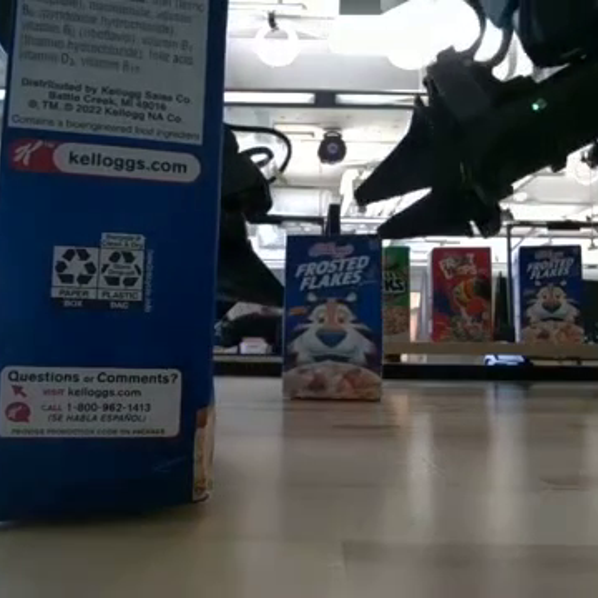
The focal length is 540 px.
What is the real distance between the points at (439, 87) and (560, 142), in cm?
10.1
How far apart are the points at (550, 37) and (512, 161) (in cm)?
8.7
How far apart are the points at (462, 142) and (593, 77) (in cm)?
12.1
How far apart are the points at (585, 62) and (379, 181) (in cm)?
15.9
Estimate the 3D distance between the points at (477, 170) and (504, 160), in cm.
2.0
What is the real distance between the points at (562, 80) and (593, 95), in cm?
2.3
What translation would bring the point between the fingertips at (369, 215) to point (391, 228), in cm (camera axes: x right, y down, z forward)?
2.1, 0.7, 2.6
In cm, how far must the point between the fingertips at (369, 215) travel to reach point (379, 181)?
4.7
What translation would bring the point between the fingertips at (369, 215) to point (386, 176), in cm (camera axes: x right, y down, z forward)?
0.6, -2.0, -4.6
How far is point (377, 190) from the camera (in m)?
0.382
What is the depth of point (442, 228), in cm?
44.1
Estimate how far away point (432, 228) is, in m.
0.443
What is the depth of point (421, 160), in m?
0.370
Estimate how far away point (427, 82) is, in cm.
33.1
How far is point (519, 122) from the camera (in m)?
0.371
